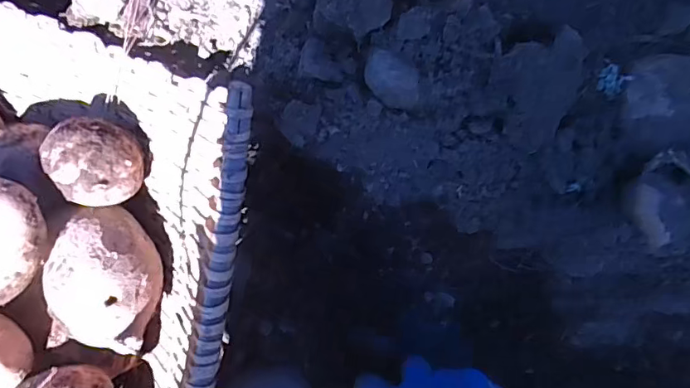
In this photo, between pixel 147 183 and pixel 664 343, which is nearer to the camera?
pixel 147 183

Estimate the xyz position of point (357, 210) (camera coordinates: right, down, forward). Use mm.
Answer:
(10, 13, 408)

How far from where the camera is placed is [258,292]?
0.449 metres

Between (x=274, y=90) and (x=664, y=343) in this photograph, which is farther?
(x=664, y=343)

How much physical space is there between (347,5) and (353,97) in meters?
0.059

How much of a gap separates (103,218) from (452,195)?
0.250 m

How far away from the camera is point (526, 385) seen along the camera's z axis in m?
0.473

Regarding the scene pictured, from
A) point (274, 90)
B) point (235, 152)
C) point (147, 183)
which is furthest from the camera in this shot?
point (147, 183)

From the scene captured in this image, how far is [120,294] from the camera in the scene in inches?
13.75

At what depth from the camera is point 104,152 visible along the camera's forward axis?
34.4 centimetres

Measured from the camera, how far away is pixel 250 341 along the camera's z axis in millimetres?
458

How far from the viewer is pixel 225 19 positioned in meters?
0.380

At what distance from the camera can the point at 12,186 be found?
31.7cm

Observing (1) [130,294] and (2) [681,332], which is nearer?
(1) [130,294]

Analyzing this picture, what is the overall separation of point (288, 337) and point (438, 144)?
0.224 meters

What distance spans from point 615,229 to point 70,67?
16.39 inches

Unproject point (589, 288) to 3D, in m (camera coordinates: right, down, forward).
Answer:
(0.206, 0.079, 0.431)

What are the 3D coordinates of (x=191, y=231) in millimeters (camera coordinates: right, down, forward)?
(-114, 28, 378)

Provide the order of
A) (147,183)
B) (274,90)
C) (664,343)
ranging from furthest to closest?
(664,343)
(147,183)
(274,90)

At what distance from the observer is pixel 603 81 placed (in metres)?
0.359

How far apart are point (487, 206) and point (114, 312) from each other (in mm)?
272

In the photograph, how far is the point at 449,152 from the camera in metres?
0.356

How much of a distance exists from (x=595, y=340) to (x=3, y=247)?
1.525ft
